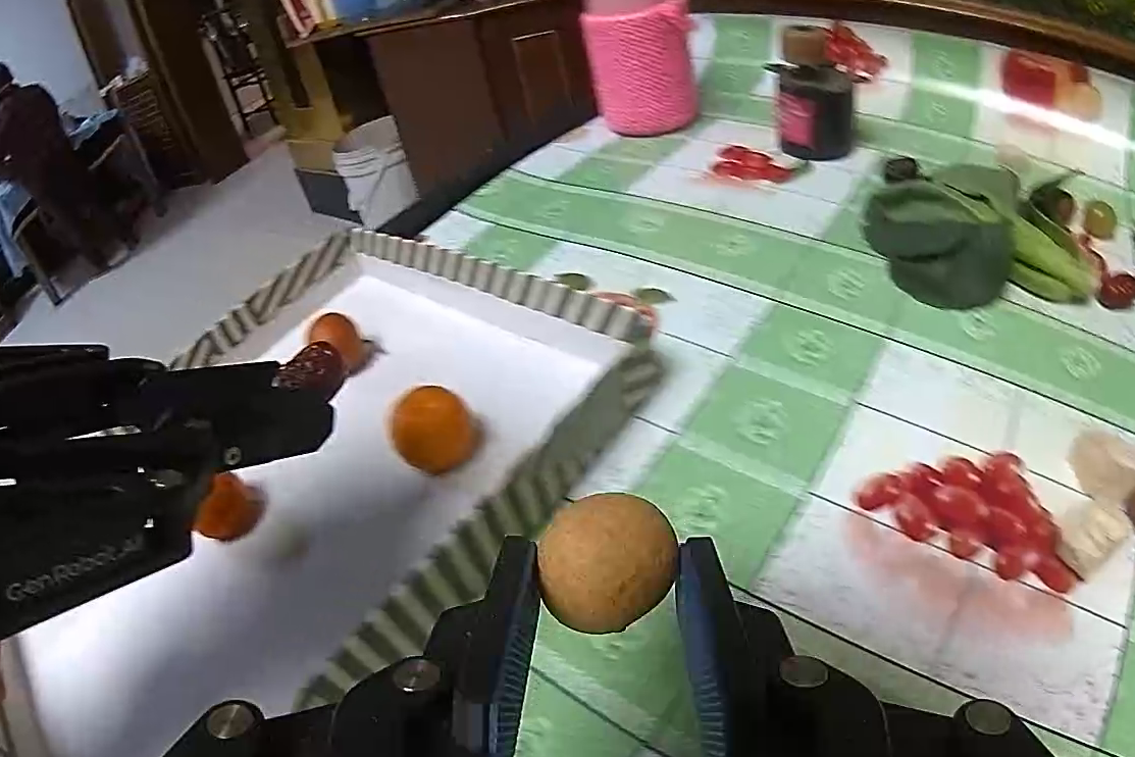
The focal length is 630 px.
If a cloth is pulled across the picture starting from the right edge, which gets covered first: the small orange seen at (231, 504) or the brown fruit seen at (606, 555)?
the brown fruit
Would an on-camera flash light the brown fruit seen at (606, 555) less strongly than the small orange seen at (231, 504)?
no
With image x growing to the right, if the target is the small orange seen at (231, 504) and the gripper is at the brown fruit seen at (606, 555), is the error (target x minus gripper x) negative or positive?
negative
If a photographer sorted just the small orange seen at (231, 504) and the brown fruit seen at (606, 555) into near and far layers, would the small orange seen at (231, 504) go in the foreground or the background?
the background
